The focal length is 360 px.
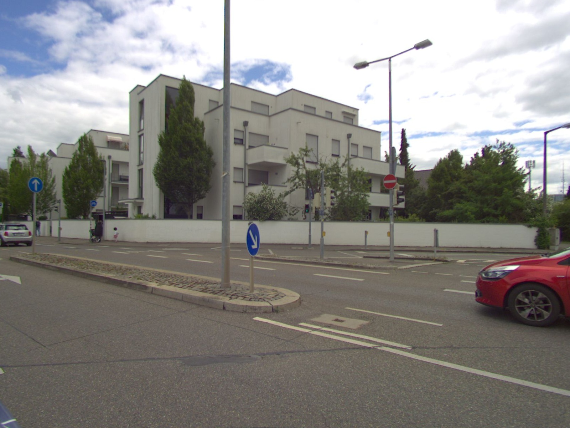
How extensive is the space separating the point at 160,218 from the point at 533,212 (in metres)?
26.5

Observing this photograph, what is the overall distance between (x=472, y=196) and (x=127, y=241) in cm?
2625

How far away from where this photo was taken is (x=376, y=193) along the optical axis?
107 feet

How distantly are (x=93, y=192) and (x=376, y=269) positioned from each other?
33.5m

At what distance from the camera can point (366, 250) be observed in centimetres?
2216

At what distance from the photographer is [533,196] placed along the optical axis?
86.0 ft

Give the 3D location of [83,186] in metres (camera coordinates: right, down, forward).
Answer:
(-19.75, -2.66, 33.69)

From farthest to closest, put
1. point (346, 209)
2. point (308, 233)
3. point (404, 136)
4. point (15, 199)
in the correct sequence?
point (404, 136), point (15, 199), point (346, 209), point (308, 233)

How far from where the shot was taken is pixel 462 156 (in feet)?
117

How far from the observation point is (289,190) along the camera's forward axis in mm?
27231

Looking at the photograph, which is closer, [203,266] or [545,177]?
[203,266]

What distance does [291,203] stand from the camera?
89.6 ft

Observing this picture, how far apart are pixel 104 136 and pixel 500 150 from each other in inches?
1633

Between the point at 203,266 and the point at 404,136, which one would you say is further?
the point at 404,136

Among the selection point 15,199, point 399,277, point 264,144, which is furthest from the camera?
point 15,199

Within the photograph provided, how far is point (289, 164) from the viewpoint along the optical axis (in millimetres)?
27283

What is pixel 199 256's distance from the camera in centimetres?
1586

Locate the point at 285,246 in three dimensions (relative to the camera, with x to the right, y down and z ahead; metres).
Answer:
(0.04, 2.07, 22.97)

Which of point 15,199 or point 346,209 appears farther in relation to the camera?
point 15,199

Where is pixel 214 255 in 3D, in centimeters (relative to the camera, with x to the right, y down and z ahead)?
(-331, 189, 1656)

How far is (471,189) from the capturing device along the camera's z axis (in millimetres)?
30248

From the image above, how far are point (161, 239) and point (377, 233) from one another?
14.7 meters

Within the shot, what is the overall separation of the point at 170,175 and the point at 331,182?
1191cm
